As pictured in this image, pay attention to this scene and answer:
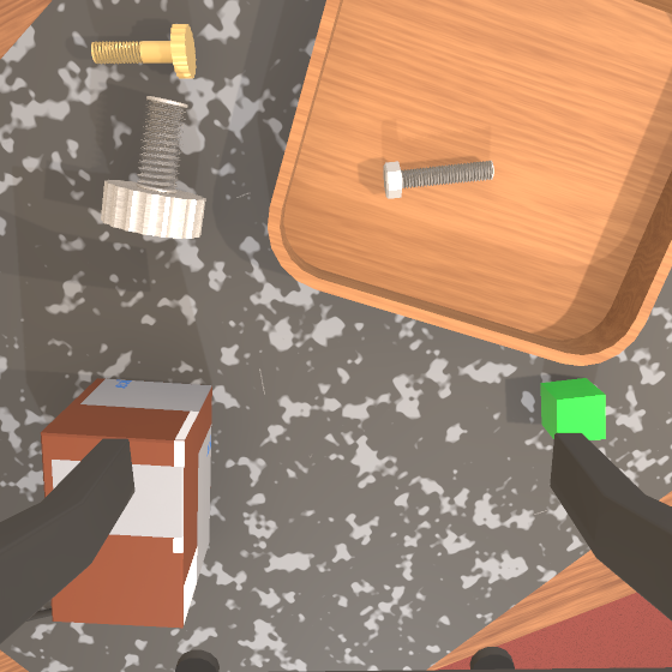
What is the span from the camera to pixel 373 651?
0.328m

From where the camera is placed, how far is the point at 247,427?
0.292m

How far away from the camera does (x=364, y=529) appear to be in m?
0.308

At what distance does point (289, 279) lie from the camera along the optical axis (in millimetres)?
273

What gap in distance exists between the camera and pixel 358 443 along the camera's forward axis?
29.5cm

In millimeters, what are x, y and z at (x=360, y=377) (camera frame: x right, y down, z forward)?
(11, 19, 286)

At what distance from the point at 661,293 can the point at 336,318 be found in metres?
0.146

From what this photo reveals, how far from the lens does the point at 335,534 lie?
12.15 inches

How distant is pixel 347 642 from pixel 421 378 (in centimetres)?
15.1

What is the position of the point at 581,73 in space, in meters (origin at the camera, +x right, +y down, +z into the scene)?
(0.098, -0.105, 0.248)

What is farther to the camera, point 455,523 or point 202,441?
point 455,523

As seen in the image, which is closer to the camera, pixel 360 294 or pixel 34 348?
pixel 360 294

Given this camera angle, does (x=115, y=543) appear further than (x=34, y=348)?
No

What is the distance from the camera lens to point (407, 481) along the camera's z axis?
0.301 metres

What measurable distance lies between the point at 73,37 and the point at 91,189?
2.29 inches

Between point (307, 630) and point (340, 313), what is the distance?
17.2 cm

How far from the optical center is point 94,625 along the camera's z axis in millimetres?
322

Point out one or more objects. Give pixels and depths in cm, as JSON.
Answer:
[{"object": "block", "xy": [574, 408], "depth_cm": 26.9}, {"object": "bolt", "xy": [433, 175], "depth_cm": 25.0}, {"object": "tray", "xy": [547, 141], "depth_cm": 25.5}, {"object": "box", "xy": [161, 507], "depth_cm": 23.6}]
